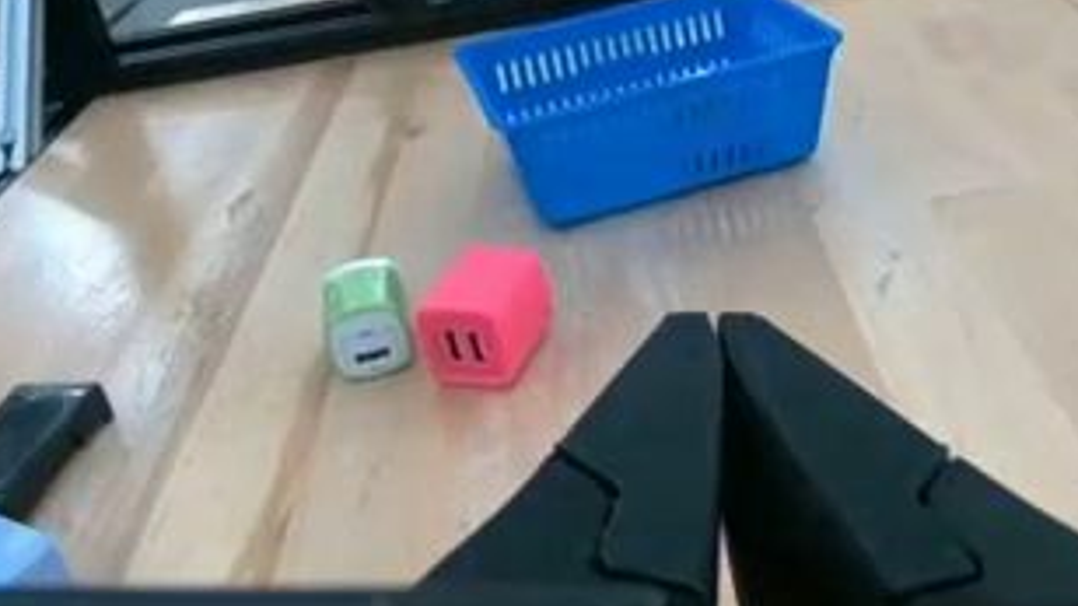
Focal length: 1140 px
If a list named the blue basket near column 652, row 99 as the bulky one and the red charger block near column 481, row 317 as the compact one, would the list contain an error?
no
Which would you need a bigger bag to carry, the blue basket near column 652, row 99 or the red charger block near column 481, row 317?
the blue basket
